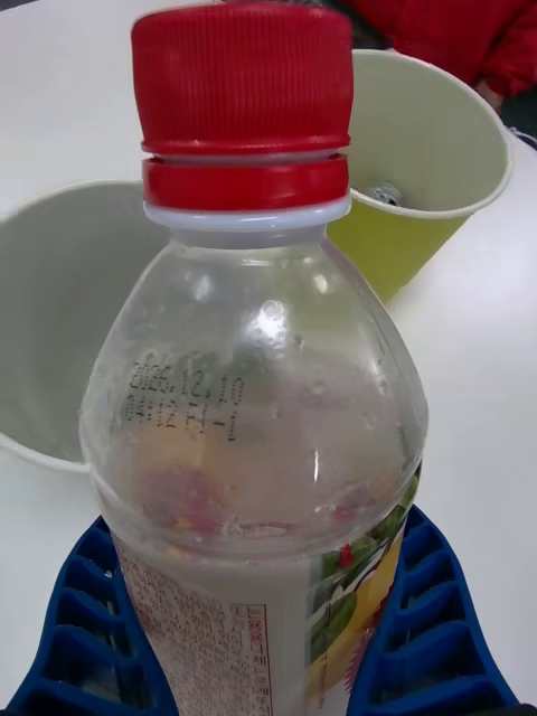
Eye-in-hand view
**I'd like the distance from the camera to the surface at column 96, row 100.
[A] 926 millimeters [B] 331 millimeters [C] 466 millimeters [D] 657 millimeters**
D

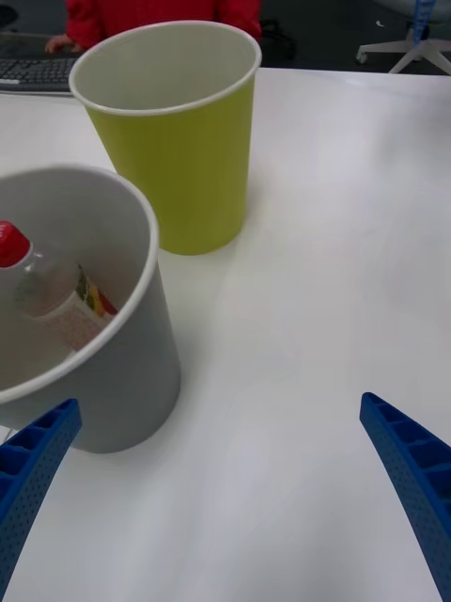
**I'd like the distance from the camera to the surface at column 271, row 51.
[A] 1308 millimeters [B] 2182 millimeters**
B

